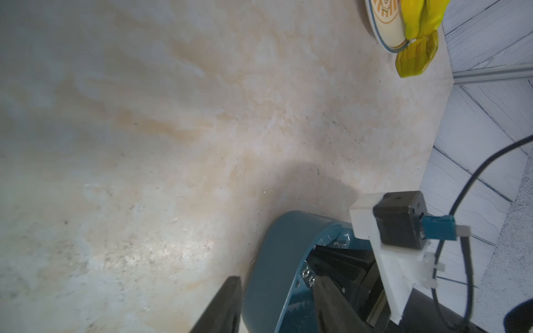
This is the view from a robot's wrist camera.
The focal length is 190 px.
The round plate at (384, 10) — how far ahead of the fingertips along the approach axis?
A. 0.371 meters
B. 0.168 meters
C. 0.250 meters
C
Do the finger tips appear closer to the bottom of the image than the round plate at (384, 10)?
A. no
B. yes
B
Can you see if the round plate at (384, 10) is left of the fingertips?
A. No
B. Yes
A
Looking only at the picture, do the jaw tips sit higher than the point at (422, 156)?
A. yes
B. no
B
